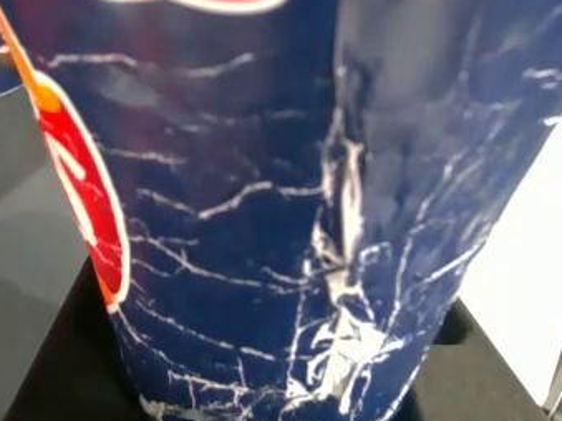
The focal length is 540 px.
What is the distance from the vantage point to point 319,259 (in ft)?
0.177

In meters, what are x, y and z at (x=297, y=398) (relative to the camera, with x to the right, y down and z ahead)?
(0.002, 0.023, 0.068)

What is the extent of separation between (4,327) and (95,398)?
0.678 feet

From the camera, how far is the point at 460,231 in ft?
0.186

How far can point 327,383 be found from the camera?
0.067 meters

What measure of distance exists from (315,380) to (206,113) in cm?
3.7

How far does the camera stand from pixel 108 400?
0.073m

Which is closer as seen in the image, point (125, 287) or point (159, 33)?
point (159, 33)

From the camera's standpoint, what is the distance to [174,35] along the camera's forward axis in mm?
40

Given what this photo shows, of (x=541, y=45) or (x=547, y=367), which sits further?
(x=547, y=367)

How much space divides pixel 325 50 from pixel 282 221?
0.65 inches

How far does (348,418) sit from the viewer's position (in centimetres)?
7.3

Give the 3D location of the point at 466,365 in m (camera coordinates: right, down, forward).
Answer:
(0.027, 0.023, 0.085)

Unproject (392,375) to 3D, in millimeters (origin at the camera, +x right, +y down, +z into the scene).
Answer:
(14, 20, 70)

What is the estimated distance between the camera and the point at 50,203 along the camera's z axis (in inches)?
11.70

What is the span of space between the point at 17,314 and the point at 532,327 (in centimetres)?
32.8

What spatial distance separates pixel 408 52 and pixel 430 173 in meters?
0.013

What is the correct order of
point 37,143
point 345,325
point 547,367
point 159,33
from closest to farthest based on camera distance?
1. point 159,33
2. point 345,325
3. point 37,143
4. point 547,367

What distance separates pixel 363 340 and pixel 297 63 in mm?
35

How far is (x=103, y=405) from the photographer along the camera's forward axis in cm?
7.2

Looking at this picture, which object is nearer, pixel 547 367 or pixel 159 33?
pixel 159 33

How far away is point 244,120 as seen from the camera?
44 millimetres

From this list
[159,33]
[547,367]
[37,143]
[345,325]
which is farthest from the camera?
[547,367]
